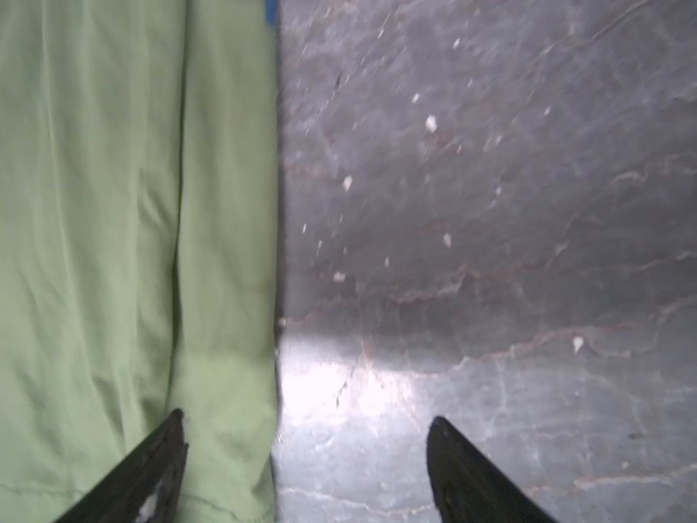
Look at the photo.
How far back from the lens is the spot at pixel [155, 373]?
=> 0.158 meters
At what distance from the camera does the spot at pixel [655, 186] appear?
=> 0.161 meters
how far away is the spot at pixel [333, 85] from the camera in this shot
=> 0.156 meters
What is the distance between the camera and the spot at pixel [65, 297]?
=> 0.158 meters
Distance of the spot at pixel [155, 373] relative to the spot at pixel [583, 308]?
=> 0.232 meters
